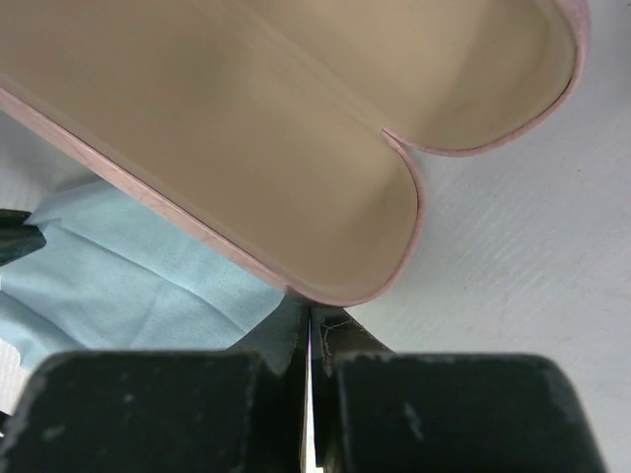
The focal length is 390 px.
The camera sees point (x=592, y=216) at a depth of 5.0 inches.
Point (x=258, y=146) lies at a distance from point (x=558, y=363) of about 5.6 inches.
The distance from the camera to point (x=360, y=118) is 4.7 inches.
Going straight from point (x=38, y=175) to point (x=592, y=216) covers 8.0 inches.
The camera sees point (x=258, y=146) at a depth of 4.5 inches.
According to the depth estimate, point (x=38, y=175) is 5.9 inches from the camera.
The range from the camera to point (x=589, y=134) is 4.6 inches.
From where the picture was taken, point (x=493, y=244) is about 5.3 inches away.
